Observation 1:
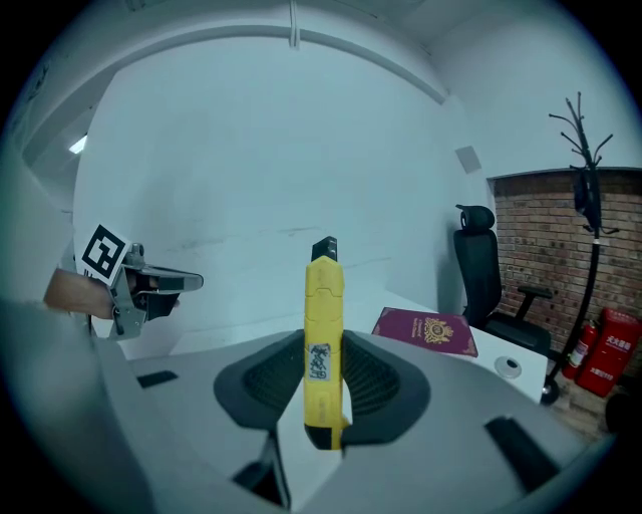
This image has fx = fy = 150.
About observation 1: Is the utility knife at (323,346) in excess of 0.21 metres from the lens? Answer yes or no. no
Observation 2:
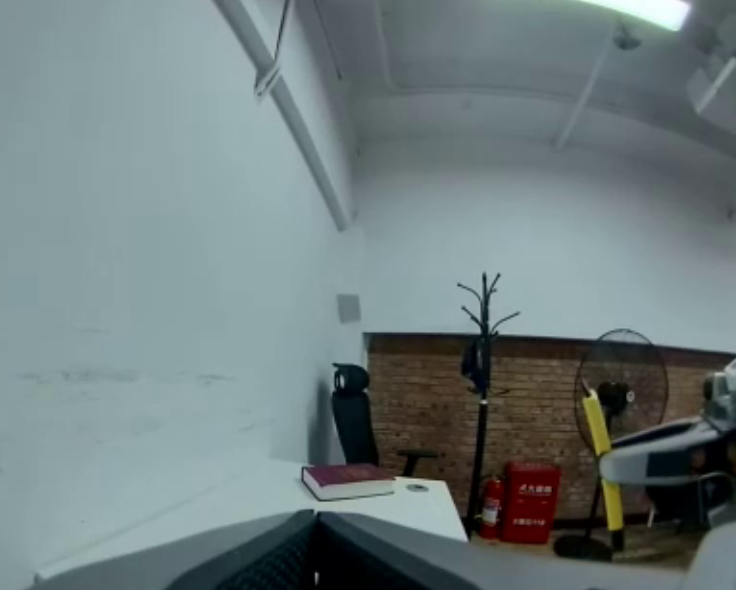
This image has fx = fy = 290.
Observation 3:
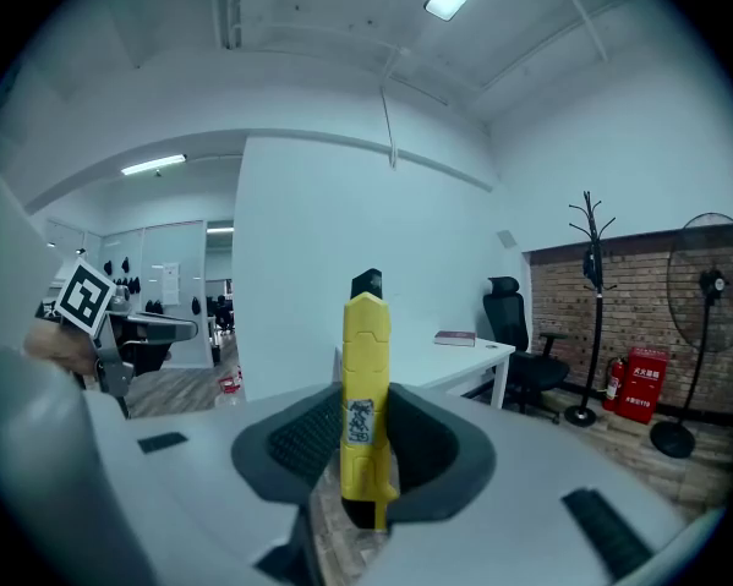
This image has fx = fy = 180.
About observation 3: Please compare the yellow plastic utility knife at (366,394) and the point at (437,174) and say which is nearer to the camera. the yellow plastic utility knife at (366,394)
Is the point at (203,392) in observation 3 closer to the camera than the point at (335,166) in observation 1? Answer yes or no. no
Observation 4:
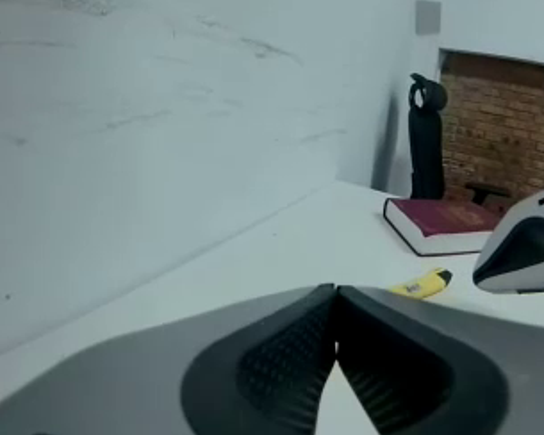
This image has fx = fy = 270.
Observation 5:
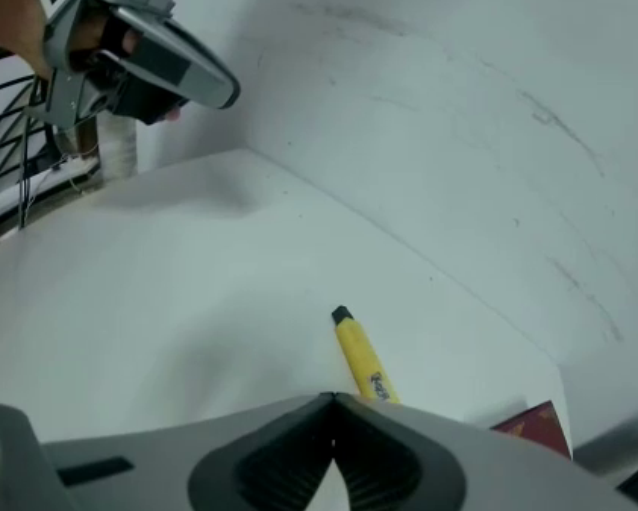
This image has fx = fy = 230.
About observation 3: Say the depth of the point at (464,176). 1.538 metres
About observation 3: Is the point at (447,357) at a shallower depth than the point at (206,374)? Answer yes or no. yes
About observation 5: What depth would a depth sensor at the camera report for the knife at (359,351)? 0.194 metres
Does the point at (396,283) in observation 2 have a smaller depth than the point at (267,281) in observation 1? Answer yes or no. no
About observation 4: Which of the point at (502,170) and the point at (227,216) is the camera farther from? the point at (502,170)
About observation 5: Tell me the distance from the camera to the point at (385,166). 0.351 metres
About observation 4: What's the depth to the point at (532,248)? 0.193 metres
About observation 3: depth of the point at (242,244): 0.922 metres
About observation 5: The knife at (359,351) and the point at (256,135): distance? 0.451 metres
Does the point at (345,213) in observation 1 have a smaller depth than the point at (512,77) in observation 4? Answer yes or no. yes
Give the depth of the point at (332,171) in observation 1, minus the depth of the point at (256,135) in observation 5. 0.068 metres
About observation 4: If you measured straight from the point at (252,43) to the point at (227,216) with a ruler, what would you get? 0.256 metres
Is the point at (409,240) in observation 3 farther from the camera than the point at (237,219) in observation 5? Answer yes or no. yes
